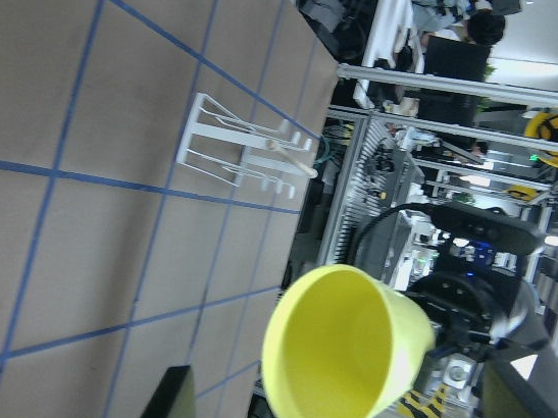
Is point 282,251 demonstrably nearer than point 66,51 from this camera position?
No

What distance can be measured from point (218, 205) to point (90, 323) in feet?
1.200

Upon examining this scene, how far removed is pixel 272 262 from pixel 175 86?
71.5cm

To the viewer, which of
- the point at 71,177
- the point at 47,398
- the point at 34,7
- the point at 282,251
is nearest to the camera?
the point at 34,7

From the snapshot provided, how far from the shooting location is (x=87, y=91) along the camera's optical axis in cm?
62.5

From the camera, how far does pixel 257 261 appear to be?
1.280 m

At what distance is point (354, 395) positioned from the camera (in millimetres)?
249

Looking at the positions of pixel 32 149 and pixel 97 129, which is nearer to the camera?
pixel 32 149

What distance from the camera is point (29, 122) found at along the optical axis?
56.0 centimetres

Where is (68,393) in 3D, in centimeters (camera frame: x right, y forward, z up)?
(-31.8, 73.2, -27.9)

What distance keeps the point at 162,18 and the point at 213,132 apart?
19.4 cm

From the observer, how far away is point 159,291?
892 mm

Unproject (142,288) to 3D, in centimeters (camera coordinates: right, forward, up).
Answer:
(-23.8, 83.9, -13.8)

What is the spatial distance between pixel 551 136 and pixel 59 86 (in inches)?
72.50

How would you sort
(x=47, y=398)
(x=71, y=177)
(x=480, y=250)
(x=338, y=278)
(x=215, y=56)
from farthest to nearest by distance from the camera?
(x=215, y=56) → (x=47, y=398) → (x=71, y=177) → (x=480, y=250) → (x=338, y=278)

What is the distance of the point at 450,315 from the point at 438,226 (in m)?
0.084

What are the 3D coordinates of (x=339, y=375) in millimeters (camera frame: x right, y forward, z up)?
(33, 261, -92)

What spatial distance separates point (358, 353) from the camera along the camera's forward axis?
27.4cm

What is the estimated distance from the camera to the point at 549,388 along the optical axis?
0.403 meters

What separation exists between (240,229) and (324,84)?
1.827 ft

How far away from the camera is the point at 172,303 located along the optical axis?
0.943m

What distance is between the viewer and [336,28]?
1.379 metres

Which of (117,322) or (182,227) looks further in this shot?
(182,227)
